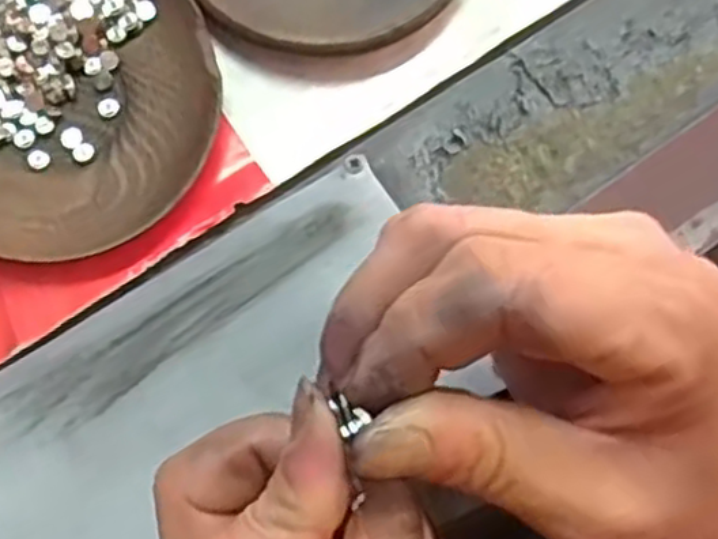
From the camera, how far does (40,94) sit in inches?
11.84

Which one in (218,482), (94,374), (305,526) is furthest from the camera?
(94,374)

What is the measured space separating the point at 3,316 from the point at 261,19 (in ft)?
0.450

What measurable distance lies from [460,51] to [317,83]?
5.3 cm

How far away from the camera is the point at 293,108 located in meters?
0.317

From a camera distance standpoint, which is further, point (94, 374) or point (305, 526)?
point (94, 374)

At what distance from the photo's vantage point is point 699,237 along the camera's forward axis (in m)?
0.330

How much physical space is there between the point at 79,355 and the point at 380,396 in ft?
0.484

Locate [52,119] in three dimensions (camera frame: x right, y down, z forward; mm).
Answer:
(-109, -53, 303)

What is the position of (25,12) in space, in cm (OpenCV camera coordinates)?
(-11.8, -9.0, 29.7)

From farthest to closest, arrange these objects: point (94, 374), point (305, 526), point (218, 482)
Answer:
point (94, 374), point (218, 482), point (305, 526)

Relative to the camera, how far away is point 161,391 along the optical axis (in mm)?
294

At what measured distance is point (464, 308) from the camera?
0.177 m

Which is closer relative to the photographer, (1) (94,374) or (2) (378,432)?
(2) (378,432)

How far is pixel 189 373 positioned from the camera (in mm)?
297

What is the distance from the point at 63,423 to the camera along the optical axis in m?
0.289

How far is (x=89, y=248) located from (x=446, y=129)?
0.134m

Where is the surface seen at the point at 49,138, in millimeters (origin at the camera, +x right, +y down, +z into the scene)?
(-109, -46, 302)

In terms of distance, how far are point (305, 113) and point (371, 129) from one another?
24 millimetres

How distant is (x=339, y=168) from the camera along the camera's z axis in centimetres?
31.2

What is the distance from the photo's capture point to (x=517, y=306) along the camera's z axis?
0.174 metres

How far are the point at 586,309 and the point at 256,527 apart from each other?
0.247ft
